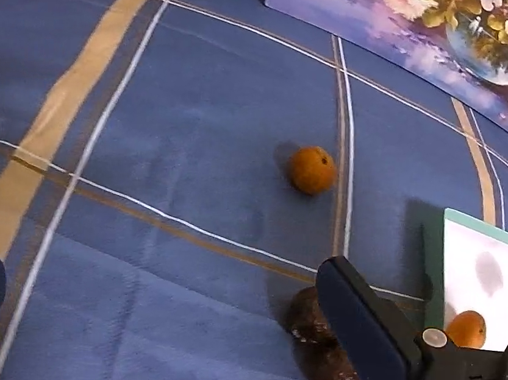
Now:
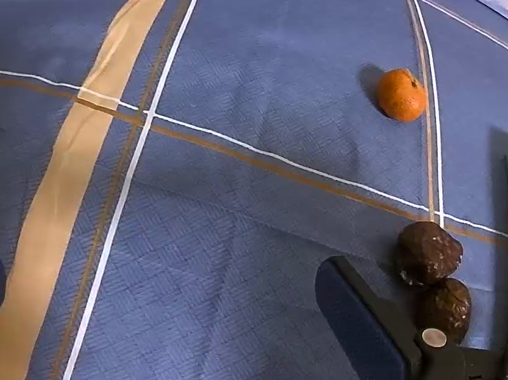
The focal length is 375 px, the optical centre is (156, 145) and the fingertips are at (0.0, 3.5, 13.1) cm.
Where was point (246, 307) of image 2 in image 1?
[144, 351]
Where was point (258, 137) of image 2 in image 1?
[169, 204]
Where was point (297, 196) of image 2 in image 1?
[199, 258]
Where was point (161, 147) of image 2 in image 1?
[81, 207]
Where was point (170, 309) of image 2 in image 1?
[77, 346]
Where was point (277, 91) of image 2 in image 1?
[192, 163]
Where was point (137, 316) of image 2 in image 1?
[48, 350]
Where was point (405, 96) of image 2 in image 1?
[314, 172]
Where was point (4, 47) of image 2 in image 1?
out of view
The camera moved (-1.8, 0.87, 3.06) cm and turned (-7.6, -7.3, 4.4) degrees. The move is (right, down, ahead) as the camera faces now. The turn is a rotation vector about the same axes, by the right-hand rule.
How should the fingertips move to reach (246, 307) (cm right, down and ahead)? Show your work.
In image 1: (144, 351)
Lens distortion: too large to triangulate
Estimated depth ≈ 16.7 cm
Right of the camera ≈ 4.4 cm
Down from the camera ≈ 7.9 cm
From the fingertips = (right, down, depth) − fingertips = (4.4, 7.9, 16.7) − (0.0, 3.5, 13.1) = (4.4, 4.4, 3.6) cm
Between the fingers? no
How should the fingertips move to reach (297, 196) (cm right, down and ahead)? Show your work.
In image 1: (199, 258)
Lens distortion: too large to triangulate
Estimated depth ≈ 19.3 cm
Right of the camera ≈ 7.7 cm
Down from the camera ≈ 2.8 cm
From the fingertips = (right, down, depth) − fingertips = (7.7, 2.8, 19.3) − (0.0, 3.5, 13.1) = (7.7, -0.7, 6.2) cm
Between the fingers? no
